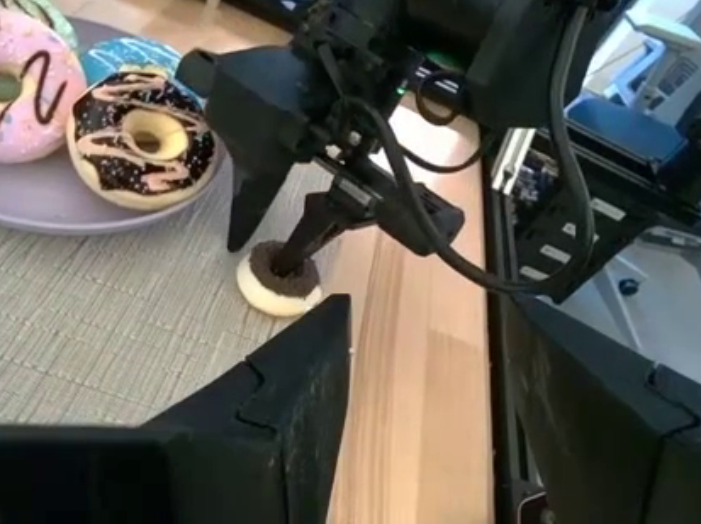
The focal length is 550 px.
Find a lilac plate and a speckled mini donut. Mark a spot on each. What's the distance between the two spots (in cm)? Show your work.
Lilac plate: pixel (31, 195), depth ≈ 30.3 cm
Speckled mini donut: pixel (141, 139), depth ≈ 31.9 cm
Offset in the image plane ≈ 6.4 cm
Depth offset = 31.9 - 30.3 = 1.6 cm
Total distance = √(offset in the image plane² + depth offset²) = √(6.4² + 1.6²) = 6.6 cm
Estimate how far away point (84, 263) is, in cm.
29.5
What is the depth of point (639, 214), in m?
0.619
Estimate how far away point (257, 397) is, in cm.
6.5
